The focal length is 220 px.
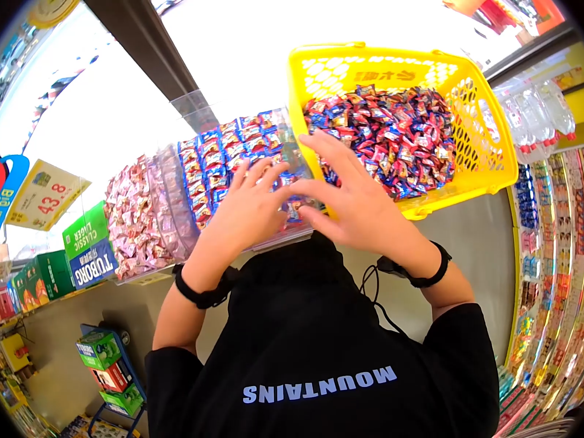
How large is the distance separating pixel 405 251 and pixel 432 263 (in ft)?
0.22

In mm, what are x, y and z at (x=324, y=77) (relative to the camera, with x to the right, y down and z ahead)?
(60, -270, 363)

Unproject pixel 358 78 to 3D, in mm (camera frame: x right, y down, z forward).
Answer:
(133, -288, 378)

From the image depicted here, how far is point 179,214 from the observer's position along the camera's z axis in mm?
432

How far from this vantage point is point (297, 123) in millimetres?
274

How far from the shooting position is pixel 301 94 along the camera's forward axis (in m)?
0.40

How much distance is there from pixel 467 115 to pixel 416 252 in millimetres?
440

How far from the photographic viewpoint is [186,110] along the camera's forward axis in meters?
0.46

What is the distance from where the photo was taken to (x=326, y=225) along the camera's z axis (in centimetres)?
25.6

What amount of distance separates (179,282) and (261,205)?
0.528ft

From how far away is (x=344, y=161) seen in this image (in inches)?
8.76

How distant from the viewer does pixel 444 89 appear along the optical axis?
0.41 metres

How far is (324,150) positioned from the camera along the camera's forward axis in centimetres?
22.5

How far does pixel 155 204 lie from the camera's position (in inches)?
16.68

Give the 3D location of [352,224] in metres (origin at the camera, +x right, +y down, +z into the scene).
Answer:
(0.062, 0.005, 0.225)
